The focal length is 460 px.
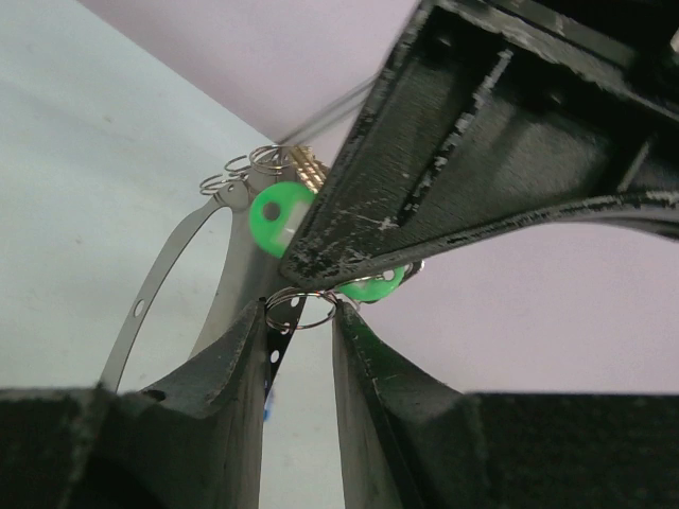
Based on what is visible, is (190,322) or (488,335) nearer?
(190,322)

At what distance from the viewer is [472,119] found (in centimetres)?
11.8

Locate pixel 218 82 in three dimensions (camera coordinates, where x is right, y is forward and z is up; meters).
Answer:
(-0.214, 0.782, 0.302)

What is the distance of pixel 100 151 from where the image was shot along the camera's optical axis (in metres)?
0.446

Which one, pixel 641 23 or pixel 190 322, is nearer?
pixel 641 23

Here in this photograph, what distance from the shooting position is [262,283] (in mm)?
149

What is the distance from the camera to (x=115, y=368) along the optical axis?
34.8cm

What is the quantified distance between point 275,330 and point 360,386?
63mm

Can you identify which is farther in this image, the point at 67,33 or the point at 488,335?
the point at 488,335

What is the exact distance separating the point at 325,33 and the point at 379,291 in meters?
0.722

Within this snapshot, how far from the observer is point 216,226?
0.571m

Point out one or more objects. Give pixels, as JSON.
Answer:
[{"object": "small ring", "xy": [301, 298]}]

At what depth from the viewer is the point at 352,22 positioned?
29.94 inches

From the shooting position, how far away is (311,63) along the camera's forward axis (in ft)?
2.653

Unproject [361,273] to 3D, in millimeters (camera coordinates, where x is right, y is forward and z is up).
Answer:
(6, 127, -5)

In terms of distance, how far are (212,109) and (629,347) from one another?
67.7 cm

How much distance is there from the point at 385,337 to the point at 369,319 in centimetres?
4.2

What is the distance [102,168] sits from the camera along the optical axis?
440 millimetres
